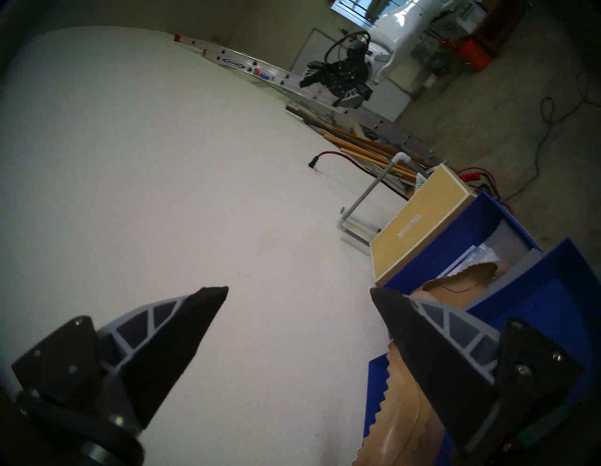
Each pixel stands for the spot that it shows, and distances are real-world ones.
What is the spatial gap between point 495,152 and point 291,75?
1747mm

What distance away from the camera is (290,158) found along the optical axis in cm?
101.6

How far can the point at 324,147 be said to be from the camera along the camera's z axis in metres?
1.500

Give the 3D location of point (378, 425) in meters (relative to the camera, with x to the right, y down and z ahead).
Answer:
(0.083, 0.202, 0.206)

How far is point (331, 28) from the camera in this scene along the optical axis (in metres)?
3.072

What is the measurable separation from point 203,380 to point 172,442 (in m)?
0.084

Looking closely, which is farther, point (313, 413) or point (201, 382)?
point (313, 413)

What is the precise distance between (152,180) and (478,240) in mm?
691

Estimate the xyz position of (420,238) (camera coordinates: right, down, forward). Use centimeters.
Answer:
(25.2, 1.4, 46.0)

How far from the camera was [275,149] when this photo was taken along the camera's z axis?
3.295 ft

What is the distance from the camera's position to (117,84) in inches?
26.67

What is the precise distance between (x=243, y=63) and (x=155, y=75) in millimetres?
1094

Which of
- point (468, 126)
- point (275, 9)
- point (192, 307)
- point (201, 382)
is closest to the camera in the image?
point (192, 307)

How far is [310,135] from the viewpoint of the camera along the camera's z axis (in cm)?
156.4

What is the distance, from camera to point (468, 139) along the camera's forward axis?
193.6 centimetres

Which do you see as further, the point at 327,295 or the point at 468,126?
the point at 468,126

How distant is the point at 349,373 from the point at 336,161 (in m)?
1.246

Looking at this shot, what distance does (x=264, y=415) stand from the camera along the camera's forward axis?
27.6 cm

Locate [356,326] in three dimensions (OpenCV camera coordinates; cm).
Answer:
(12.7, 20.8, 49.1)

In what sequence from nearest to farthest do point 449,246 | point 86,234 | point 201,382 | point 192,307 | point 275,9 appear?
point 192,307 < point 201,382 < point 86,234 < point 449,246 < point 275,9

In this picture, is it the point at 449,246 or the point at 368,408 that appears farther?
the point at 449,246

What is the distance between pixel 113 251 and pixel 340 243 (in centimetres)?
57.2

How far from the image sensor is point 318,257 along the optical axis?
597 millimetres
